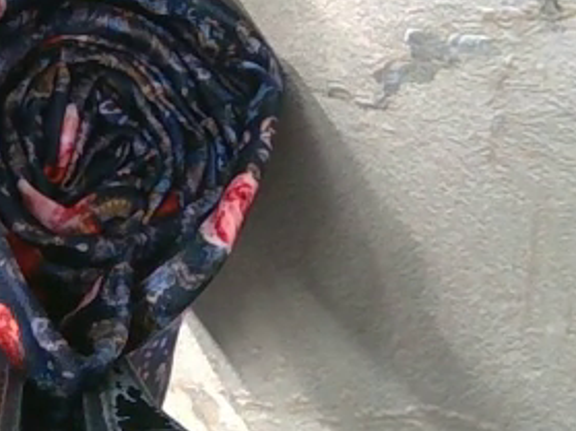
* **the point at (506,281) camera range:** 12 centimeters
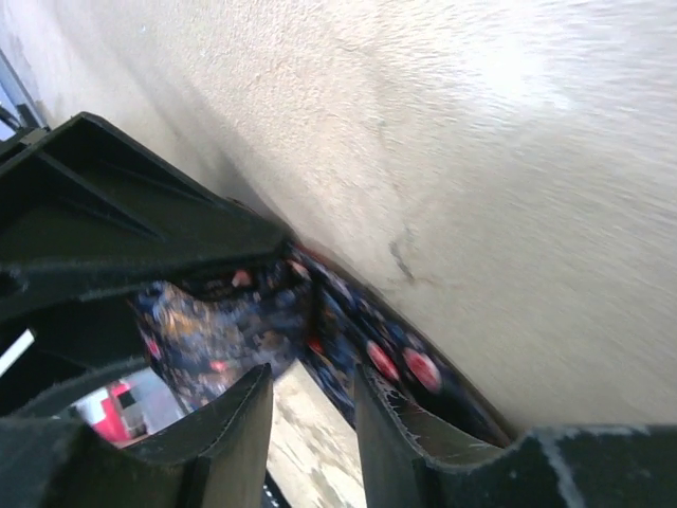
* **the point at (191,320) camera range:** 14 centimeters
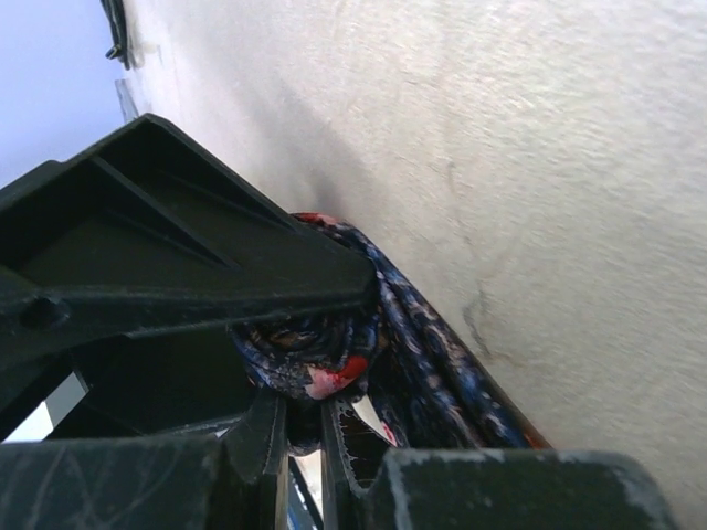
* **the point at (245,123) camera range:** 21 centimeters
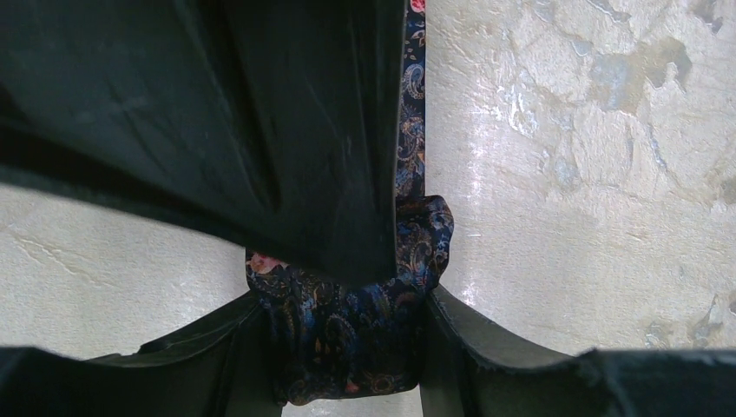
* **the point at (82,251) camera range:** 15 centimeters
